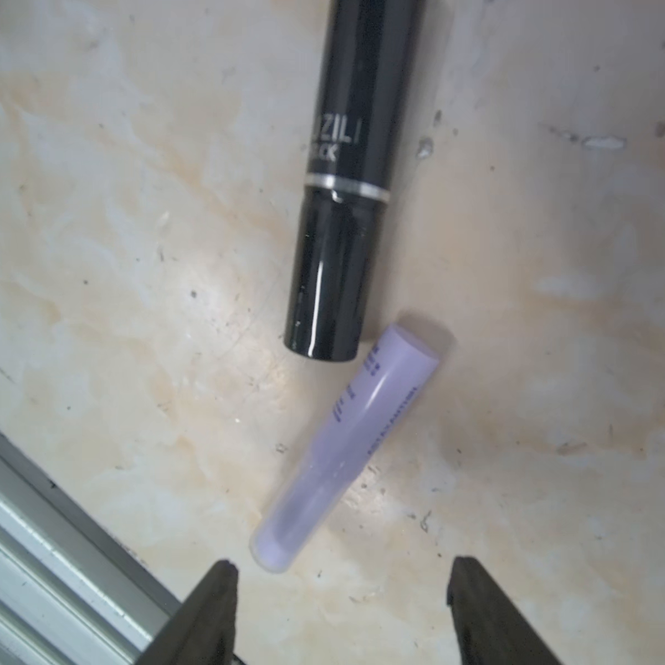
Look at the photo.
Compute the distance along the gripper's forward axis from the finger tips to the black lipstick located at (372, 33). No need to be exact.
roughly 0.03 metres

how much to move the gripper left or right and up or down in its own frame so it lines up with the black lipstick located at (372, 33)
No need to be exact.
0.01 metres right and 0.11 metres up

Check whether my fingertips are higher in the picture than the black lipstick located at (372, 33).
no

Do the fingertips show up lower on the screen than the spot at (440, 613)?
no

